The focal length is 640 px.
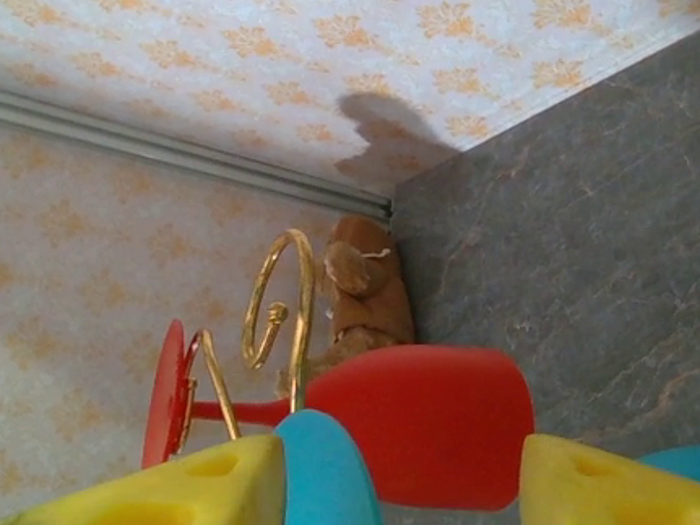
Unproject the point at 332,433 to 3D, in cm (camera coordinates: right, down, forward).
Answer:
(-0.3, 3.0, 11.3)

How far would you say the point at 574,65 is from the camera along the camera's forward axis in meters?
0.544

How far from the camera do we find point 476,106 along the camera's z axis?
2.114ft

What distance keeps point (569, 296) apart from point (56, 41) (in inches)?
21.50

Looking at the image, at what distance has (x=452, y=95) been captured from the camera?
24.77 inches

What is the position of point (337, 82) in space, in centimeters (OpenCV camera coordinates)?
(-1.3, -18.3, 63.7)

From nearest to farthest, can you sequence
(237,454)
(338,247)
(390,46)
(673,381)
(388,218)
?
(237,454) < (673,381) < (390,46) < (338,247) < (388,218)

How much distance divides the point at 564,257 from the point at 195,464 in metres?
0.522

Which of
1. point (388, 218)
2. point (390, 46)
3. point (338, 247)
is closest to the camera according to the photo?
point (390, 46)

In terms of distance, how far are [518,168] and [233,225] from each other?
0.407m

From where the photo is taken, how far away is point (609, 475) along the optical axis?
0.076 meters

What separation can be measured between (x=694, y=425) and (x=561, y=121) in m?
0.309

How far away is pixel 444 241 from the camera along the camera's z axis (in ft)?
2.470

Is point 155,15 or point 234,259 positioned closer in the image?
point 155,15

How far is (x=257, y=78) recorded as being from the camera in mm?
652

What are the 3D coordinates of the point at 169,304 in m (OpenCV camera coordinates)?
(-0.225, 0.052, 0.825)

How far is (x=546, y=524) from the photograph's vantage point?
0.079m

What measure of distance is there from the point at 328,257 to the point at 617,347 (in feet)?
1.090

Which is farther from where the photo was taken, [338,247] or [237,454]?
[338,247]

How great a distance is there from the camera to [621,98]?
53.0 cm

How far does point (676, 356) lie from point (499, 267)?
0.757 ft

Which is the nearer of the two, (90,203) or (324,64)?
(324,64)

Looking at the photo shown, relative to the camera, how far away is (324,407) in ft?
0.983
